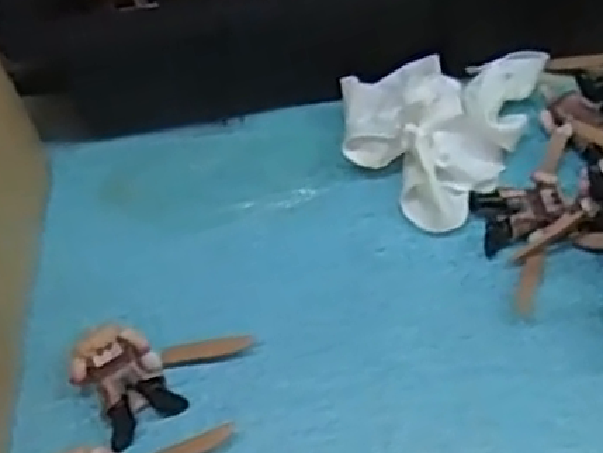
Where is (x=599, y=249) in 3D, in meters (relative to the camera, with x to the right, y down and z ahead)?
(0.154, 0.012, 0.451)

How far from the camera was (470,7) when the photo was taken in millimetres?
575

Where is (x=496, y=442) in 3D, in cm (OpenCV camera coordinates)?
(8.9, 9.9, 40.6)

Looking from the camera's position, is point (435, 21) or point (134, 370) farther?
point (435, 21)

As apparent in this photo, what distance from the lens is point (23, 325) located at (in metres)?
0.456

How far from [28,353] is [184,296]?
77 millimetres

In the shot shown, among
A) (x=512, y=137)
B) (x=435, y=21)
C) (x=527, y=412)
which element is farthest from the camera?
(x=435, y=21)

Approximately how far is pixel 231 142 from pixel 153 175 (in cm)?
4.5

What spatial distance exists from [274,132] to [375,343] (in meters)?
0.140

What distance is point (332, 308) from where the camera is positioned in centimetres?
45.1

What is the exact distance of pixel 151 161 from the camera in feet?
1.661

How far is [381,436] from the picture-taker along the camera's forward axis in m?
0.413

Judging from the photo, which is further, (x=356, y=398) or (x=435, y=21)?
(x=435, y=21)

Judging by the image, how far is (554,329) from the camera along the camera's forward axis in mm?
429

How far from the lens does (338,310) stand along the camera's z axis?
45.0 centimetres

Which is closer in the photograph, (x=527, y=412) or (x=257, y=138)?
(x=527, y=412)

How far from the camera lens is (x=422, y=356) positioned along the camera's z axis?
16.99 inches

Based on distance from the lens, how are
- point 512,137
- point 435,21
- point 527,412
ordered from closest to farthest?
point 527,412, point 512,137, point 435,21

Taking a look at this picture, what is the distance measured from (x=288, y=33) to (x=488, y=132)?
0.167m

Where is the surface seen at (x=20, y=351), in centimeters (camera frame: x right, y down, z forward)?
(-13.2, 5.9, 44.9)

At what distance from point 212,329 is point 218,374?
2.4 cm

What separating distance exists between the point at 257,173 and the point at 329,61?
0.382 feet

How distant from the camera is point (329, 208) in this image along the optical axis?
18.93 inches
